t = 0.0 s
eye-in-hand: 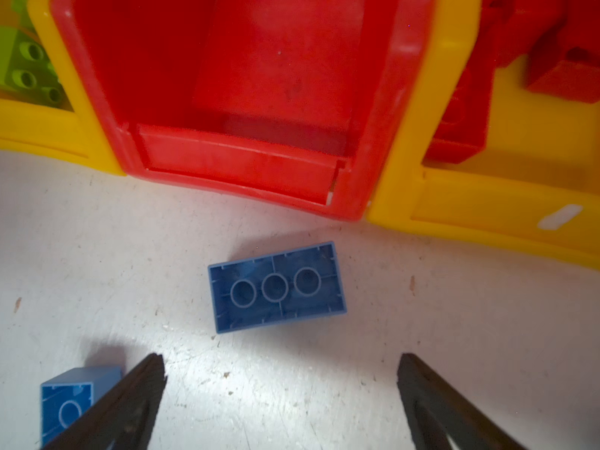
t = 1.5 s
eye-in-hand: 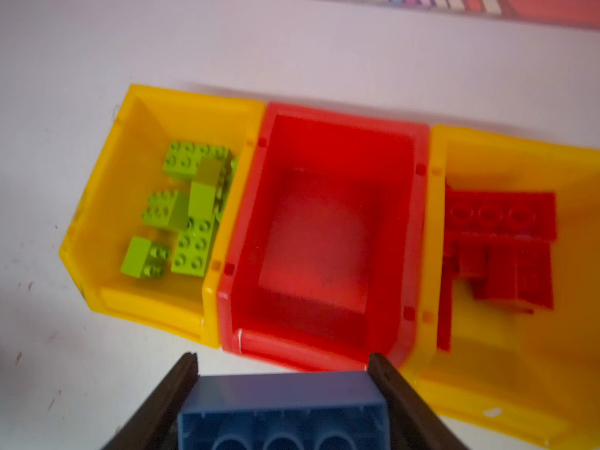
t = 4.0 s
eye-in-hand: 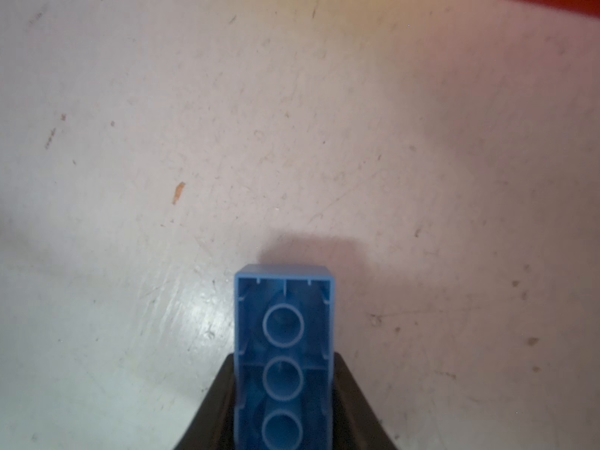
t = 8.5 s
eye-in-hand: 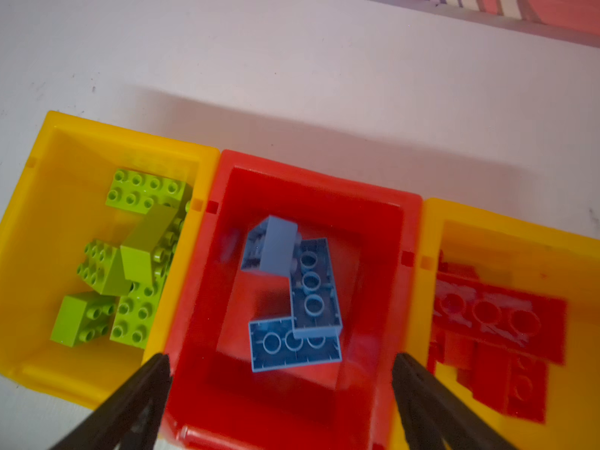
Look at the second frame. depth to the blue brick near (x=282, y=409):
0.070 m
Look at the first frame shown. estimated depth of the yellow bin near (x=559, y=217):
0.101 m
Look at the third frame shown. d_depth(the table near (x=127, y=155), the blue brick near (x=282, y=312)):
0.022 m
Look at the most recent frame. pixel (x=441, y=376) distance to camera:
0.203 m
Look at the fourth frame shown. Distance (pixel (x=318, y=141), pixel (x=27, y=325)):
0.259 m
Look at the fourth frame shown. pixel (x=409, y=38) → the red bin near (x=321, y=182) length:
0.210 m
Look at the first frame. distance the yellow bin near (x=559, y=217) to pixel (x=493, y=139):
0.058 m
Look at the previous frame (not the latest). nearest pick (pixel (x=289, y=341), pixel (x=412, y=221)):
pixel (x=289, y=341)
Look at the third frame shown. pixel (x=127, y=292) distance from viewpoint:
0.107 m
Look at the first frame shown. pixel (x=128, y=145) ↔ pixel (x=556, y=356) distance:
0.224 m
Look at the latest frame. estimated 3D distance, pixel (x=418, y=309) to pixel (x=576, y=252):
0.089 m
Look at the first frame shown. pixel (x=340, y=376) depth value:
0.138 m
